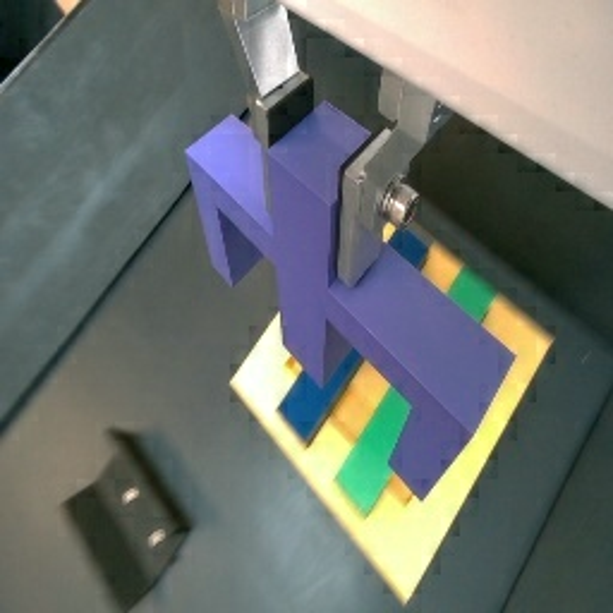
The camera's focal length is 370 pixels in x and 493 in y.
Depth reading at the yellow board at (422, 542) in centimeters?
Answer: 33.4
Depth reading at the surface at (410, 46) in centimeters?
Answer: 7.1
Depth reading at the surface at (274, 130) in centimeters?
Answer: 13.3
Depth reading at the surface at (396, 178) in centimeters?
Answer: 11.5
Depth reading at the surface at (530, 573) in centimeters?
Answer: 34.9
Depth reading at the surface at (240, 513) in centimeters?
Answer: 41.9
